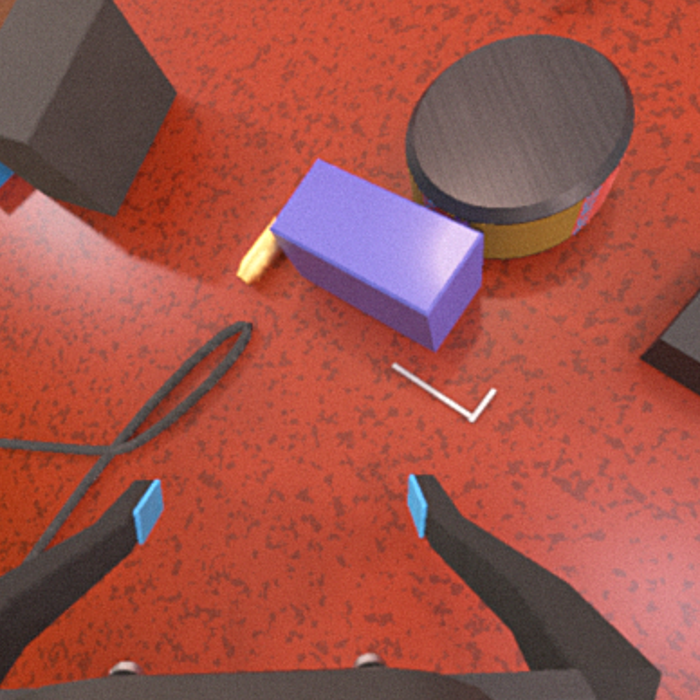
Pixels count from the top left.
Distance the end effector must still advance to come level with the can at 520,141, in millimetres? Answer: Approx. 68 millimetres
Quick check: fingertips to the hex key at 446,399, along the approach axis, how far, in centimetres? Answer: Approx. 5.6 centimetres
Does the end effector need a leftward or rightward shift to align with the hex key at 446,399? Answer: Right
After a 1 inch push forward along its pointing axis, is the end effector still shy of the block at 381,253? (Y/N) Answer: Y
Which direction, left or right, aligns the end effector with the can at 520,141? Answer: Right
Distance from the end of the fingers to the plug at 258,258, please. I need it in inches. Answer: Approx. 5.1 inches
